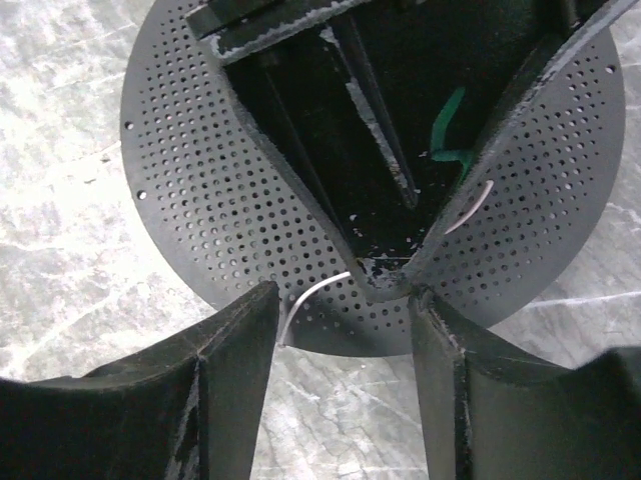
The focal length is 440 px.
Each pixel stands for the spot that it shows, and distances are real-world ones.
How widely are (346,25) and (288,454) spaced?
0.204 m

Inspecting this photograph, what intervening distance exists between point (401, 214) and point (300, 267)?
0.065 meters

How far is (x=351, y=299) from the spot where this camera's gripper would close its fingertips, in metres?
0.011

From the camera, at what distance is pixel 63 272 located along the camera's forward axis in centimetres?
25.2

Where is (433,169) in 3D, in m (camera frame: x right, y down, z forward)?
(0.026, -0.016, 0.098)

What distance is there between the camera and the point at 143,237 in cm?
24.8

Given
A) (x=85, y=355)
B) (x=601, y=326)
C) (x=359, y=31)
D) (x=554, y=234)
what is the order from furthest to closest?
(x=85, y=355) > (x=601, y=326) > (x=554, y=234) > (x=359, y=31)

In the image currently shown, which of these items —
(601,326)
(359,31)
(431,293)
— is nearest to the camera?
(359,31)

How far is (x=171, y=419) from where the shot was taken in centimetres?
6.7

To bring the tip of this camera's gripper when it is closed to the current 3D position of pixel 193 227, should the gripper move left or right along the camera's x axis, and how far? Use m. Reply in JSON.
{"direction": "left", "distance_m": 0.057}

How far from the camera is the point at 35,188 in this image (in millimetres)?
262

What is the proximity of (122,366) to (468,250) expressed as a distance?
4.63 inches

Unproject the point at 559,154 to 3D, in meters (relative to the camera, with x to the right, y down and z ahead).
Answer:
(0.090, -0.032, 0.155)

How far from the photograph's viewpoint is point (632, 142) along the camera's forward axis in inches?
8.47

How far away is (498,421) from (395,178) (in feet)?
0.197

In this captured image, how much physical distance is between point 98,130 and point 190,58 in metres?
0.108

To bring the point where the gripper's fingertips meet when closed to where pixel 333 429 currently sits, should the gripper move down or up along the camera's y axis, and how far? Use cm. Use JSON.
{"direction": "down", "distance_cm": 7.7}

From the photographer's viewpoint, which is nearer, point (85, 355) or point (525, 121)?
point (525, 121)

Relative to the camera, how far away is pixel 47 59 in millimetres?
274

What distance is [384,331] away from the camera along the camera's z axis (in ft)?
0.512

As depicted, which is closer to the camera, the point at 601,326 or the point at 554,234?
the point at 554,234

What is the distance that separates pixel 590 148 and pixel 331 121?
11.6 centimetres

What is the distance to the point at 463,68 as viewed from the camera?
0.274 feet

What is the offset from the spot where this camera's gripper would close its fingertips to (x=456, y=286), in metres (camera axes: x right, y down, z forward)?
(0.041, -0.001, 0.005)

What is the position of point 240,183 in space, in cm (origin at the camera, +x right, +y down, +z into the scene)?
(-3.1, -2.2, 17.3)

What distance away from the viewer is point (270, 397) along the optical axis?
22.5 cm

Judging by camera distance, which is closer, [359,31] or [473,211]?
[359,31]
